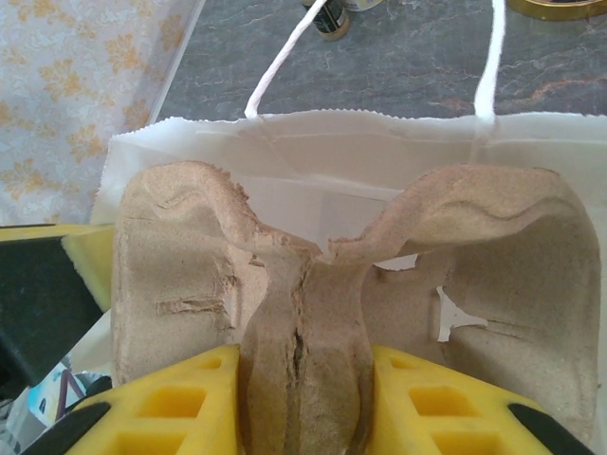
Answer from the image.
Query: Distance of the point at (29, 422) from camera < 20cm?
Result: no
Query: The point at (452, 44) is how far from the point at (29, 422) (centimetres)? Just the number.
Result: 74.9
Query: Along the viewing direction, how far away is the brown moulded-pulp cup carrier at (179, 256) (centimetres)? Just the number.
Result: 11.9
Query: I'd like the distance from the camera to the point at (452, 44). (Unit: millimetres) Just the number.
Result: 380
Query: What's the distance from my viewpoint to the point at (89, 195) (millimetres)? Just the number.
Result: 580
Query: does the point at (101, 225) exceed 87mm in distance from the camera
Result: yes
